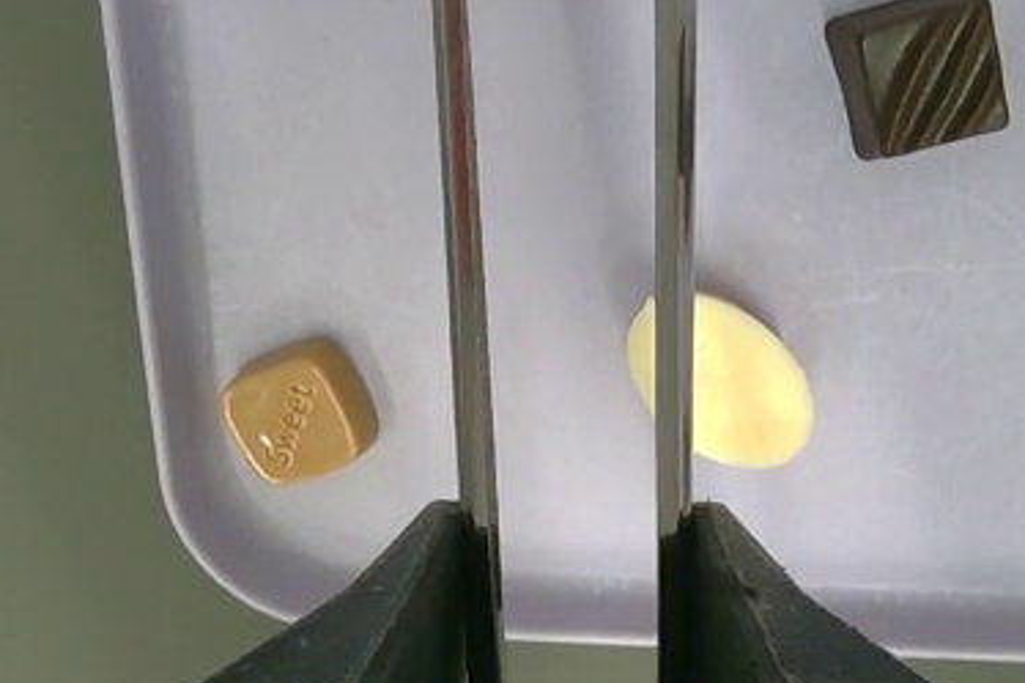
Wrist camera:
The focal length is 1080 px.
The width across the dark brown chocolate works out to 2.7 cm.
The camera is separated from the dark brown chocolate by 18.4 cm.
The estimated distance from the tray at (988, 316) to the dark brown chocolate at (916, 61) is 5.5 cm.
